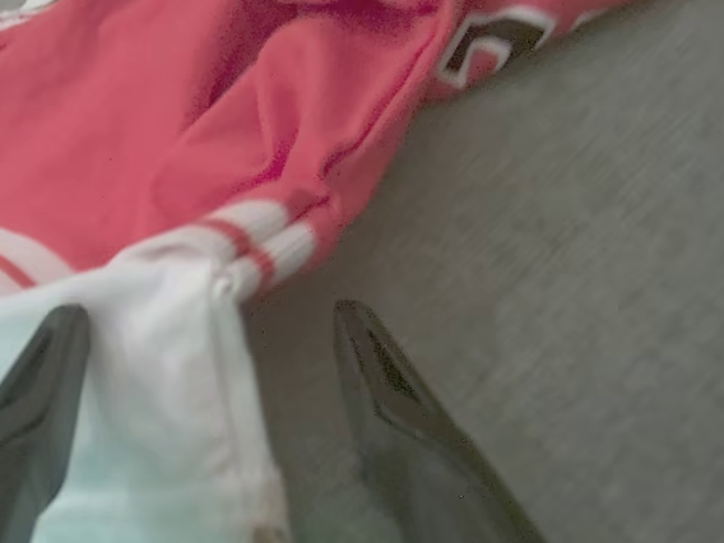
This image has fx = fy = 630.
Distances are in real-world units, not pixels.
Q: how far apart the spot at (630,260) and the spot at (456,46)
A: 6 cm
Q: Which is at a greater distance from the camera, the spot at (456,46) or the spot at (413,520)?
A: the spot at (456,46)
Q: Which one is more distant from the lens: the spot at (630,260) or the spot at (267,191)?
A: the spot at (630,260)
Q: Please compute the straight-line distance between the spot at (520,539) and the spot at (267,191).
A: 7 cm
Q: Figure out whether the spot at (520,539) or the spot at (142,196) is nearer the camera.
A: the spot at (520,539)
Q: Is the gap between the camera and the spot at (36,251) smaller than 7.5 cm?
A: no
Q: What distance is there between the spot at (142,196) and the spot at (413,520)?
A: 9 cm
